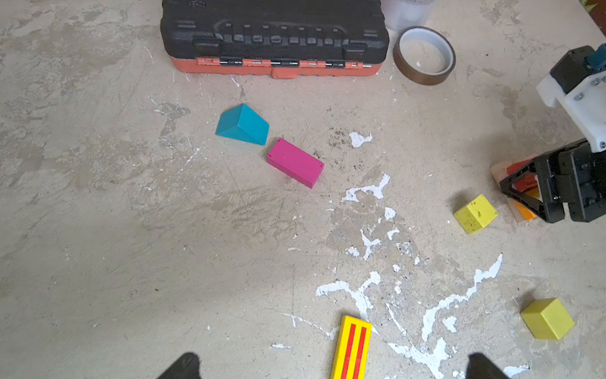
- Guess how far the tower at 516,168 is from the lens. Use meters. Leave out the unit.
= 0.331
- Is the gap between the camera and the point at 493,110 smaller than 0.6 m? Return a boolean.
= True
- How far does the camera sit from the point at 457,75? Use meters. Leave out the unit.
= 0.439
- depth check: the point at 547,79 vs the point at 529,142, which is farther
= point at 529,142
